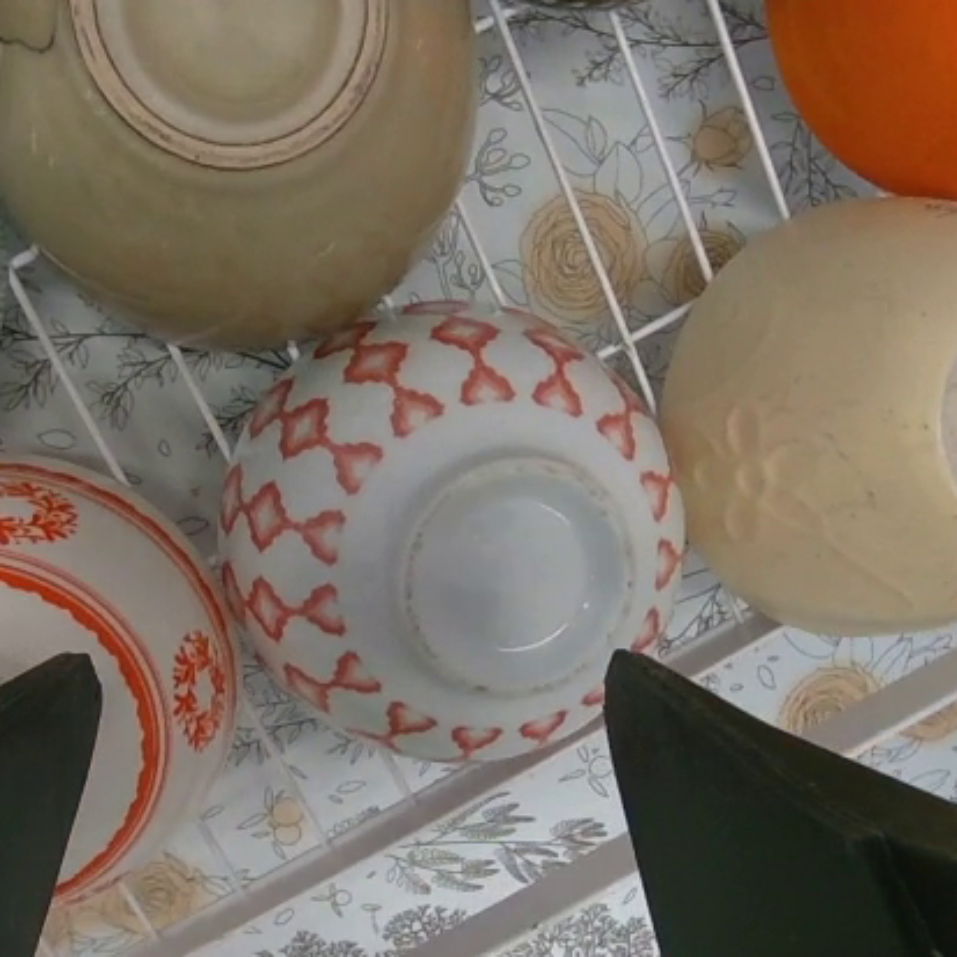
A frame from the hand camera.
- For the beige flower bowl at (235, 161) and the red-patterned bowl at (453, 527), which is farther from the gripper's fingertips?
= beige flower bowl
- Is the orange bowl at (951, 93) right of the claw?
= yep
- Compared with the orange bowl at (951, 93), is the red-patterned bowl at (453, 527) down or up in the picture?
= down
